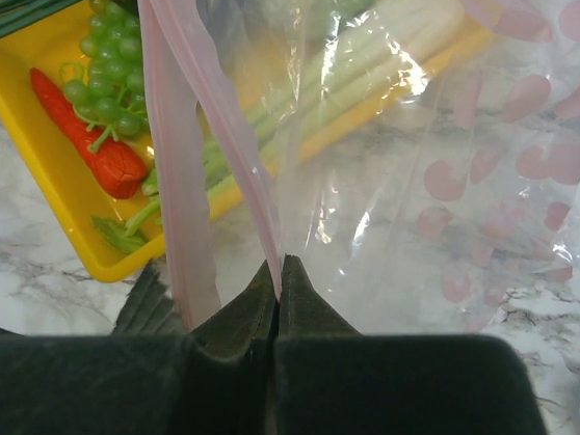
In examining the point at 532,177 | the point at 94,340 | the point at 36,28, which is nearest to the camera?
the point at 94,340

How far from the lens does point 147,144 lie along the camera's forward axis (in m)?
0.353

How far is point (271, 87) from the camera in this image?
364 millimetres

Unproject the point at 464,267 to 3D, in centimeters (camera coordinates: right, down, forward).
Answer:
(14.6, 4.2, 33.7)

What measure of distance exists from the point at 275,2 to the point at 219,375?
0.381 m

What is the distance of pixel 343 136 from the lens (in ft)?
1.145

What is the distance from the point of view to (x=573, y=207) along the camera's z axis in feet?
1.080

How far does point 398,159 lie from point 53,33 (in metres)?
0.325

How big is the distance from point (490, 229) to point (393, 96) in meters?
0.139

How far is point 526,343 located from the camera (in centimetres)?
33.1

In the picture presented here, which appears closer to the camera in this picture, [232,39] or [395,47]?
[395,47]

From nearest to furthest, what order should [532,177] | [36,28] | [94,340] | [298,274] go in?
[94,340] → [298,274] → [532,177] → [36,28]

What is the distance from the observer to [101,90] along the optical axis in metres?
0.318

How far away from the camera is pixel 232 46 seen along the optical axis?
14.35 inches

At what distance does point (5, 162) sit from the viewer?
379mm

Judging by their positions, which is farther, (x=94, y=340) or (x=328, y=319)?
(x=328, y=319)

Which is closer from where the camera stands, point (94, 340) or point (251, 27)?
point (94, 340)

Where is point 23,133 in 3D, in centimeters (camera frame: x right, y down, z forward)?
(-20.0, -6.3, 30.6)

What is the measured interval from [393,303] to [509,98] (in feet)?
0.655

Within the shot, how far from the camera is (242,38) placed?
1.195 feet

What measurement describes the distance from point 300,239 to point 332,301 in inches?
2.33

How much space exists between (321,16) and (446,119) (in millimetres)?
141

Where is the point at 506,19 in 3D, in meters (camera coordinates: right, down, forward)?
(0.182, -0.167, 0.332)
